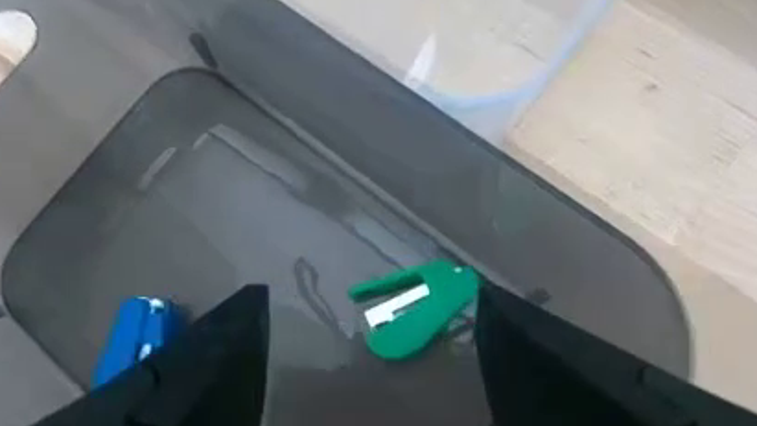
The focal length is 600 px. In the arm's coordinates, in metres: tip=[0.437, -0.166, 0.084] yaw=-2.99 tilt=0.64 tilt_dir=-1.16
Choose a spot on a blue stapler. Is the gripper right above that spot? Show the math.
Blue stapler: pixel (129, 340)
Going straight down, the gripper lands at: (407, 339)
Offset right in the picture ~ -0.092 m
Offset up in the picture ~ 0.000 m
Picture right, in the arm's axes = (cos(yaw), sin(yaw)) = (cos(-2.99), sin(-2.99)) = (-0.989, -0.151)
Picture up, in the arm's axes = (-sin(yaw), cos(yaw)) = (0.151, -0.989)
Move = offset right * picture right + offset up * picture up = -0.092 * (-0.989, -0.151) + 0.000 * (0.151, -0.989) = (0.091, 0.014) m
Goal = tip + move = (0.437, -0.166) + (0.091, 0.014) = (0.528, -0.152) m
Length of the move = sqrt(0.091**2 + 0.014**2) = 0.092 m
Lined up (within 0.02 m)? 0.092 >= 0.02, so no
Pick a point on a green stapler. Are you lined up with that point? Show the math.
Green stapler: pixel (409, 305)
Going straight down, the gripper lands at: (407, 339)
Offset right in the picture ~ 0.001 m
Offset up in the picture ~ 0.011 m
Picture right, in the arm's axes = (cos(yaw), sin(yaw)) = (cos(-2.99), sin(-2.99)) = (-0.989, -0.151)
Picture up, in the arm's axes = (-sin(yaw), cos(yaw)) = (0.151, -0.989)
Move = offset right * picture right + offset up * picture up = 0.001 * (-0.989, -0.151) + 0.011 * (0.151, -0.989) = (0.001, -0.011) m
Goal = tip + move = (0.437, -0.166) + (0.001, -0.011) = (0.438, -0.177) m
Length of the move = sqrt(0.001**2 + (-0.011)**2) = 0.011 m
Lined up (within 0.02 m)? 0.011 < 0.02, so yes
